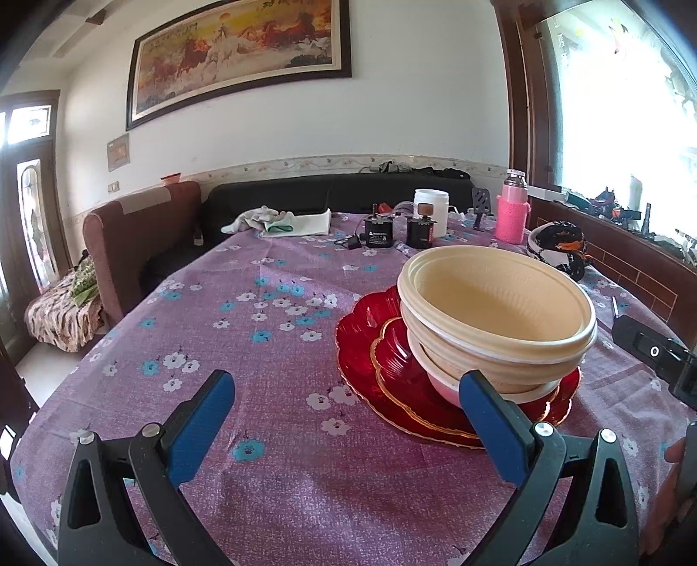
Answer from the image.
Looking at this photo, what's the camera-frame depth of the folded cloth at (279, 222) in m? I'd estimate 0.67 metres.
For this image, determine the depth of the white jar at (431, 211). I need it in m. 0.52 metres.
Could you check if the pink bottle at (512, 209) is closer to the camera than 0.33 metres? nope
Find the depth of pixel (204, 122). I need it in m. 1.46 metres, roughly.
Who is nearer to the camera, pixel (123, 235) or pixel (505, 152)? I'd say pixel (123, 235).
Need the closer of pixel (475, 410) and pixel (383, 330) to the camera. Pixel (475, 410) is closest.
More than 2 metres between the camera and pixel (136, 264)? nope
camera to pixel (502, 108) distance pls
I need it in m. It's 1.40 metres away.
